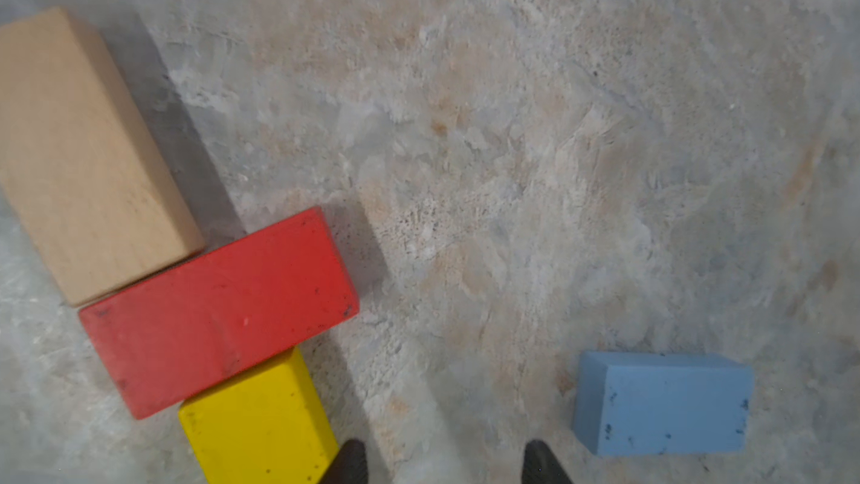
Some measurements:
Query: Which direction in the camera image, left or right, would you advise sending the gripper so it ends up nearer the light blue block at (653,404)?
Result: Right
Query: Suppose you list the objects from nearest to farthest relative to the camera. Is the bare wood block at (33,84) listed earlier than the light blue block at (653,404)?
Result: Yes
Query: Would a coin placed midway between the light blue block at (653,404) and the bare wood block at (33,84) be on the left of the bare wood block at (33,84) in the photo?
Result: No
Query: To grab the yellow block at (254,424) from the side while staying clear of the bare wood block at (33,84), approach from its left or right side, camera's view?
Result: Right
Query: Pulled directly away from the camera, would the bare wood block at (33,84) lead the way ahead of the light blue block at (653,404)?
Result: No
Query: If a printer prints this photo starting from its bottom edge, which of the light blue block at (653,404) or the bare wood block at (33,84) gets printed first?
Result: The light blue block
